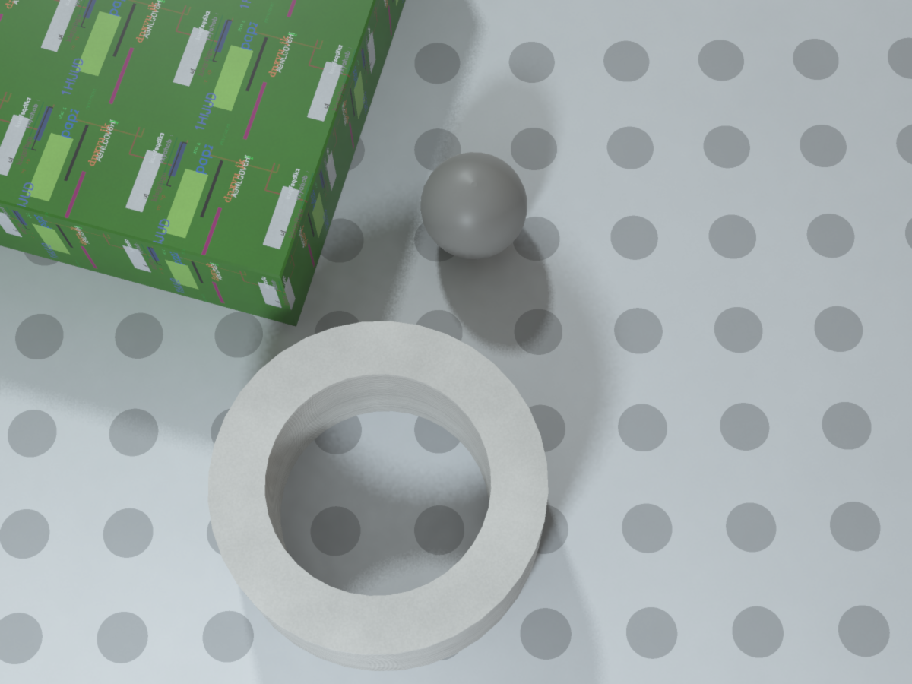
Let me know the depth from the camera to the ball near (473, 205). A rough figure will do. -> About 58 centimeters.
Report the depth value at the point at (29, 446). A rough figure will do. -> About 60 centimeters.
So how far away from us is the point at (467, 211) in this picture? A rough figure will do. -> About 58 centimeters.
